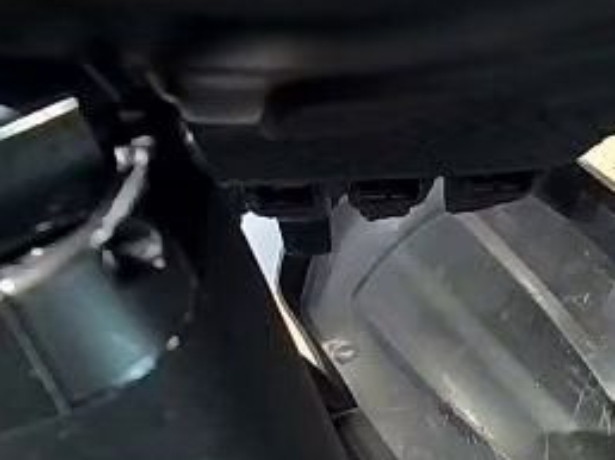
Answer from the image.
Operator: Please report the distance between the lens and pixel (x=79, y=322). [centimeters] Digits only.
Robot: 6.1
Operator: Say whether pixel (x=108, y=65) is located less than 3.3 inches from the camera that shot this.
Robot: yes
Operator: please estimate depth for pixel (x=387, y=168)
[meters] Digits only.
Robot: 0.074
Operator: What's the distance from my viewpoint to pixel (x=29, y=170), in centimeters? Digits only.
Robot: 6.2
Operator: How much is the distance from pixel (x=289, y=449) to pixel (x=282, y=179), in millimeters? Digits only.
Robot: 28
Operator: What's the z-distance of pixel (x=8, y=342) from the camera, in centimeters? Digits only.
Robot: 6.0
